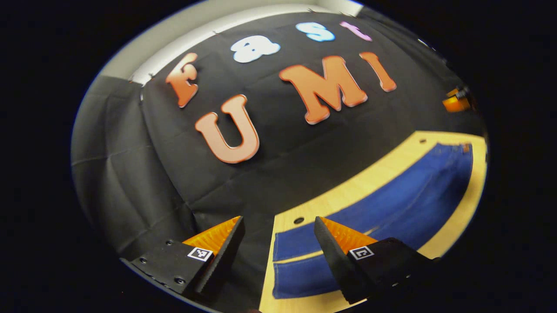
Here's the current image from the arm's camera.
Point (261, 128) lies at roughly 59.4 centimeters from the camera.
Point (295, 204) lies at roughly 72.6 centimeters from the camera.
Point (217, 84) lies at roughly 53.2 centimeters from the camera.
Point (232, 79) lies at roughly 51.8 centimeters from the camera.
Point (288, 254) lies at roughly 40.5 centimeters from the camera.
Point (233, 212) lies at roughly 70.5 centimeters from the camera.
